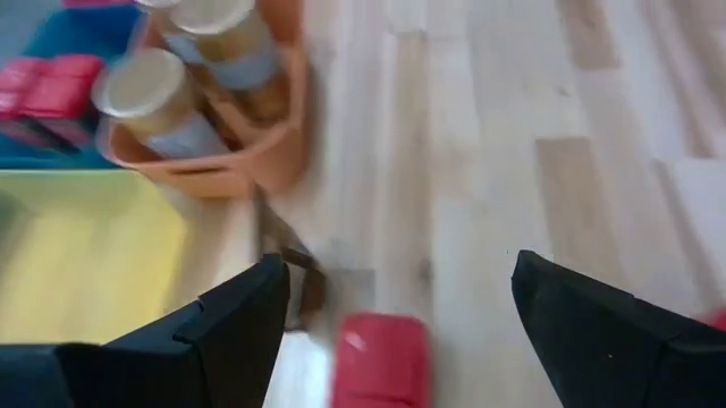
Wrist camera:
In the tool frame, the red lid at column 57, row 100 is offset from the fingertips by 264 mm to the left, 37 mm up and 212 mm forward.
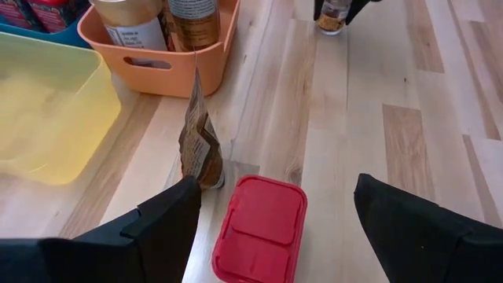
In the tool frame, the red lid at column 255, row 251 is offset from the fingertips by 9 mm to the left, 53 mm down and 20 mm forward.
